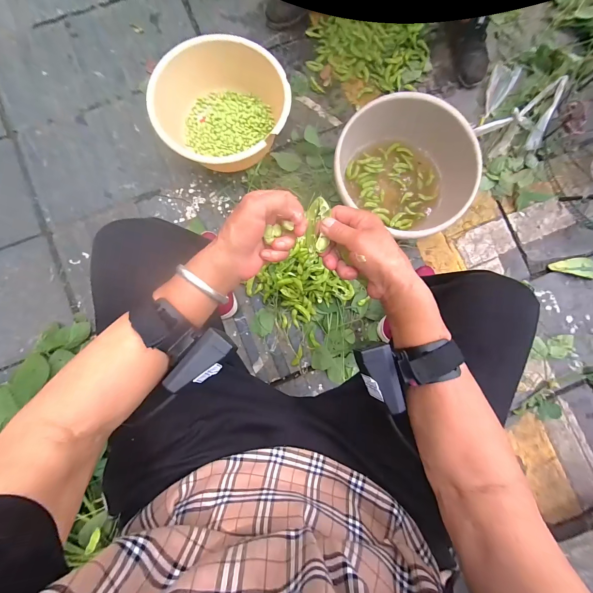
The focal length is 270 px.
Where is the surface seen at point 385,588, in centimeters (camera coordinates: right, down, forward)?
(6.6, 21.7, 20.3)

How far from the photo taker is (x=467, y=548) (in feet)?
0.723

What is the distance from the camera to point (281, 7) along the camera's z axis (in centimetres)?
80.1

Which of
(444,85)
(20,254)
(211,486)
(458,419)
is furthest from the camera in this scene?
(444,85)

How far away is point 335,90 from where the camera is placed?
0.811 meters

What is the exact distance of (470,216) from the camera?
0.781m

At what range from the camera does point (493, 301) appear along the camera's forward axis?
12.39 inches

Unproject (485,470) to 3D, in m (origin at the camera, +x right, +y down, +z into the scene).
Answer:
(0.157, 0.145, 0.228)

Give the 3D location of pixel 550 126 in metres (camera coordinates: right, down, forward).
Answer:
(0.705, -0.473, 0.761)

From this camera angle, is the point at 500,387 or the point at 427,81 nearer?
the point at 500,387

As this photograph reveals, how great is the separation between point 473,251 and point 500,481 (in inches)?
27.70

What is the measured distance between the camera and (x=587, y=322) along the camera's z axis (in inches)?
29.83

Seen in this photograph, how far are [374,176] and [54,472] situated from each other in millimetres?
808

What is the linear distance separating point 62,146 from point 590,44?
152.7cm

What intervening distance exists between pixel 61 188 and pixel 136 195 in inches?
7.76

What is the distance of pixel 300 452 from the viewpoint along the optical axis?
0.308 metres

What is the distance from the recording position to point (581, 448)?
726 millimetres

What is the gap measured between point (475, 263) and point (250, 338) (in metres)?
0.667

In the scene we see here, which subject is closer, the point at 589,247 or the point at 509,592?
the point at 509,592

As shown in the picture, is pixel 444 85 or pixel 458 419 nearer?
pixel 458 419

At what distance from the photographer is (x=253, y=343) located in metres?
0.741

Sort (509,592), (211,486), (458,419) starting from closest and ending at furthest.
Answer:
(509,592) < (458,419) < (211,486)

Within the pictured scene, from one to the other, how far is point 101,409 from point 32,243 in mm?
784
